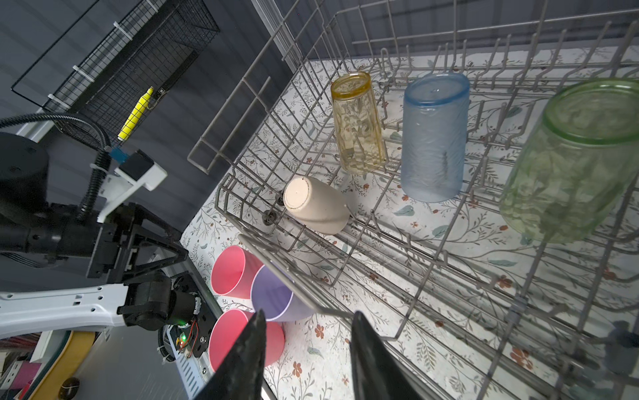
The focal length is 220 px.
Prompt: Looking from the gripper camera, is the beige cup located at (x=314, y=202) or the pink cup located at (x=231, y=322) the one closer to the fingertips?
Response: The beige cup.

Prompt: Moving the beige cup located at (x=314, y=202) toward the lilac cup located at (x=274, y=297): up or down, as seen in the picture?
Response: Down.

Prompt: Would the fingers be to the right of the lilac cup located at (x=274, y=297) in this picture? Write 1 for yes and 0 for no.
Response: 1

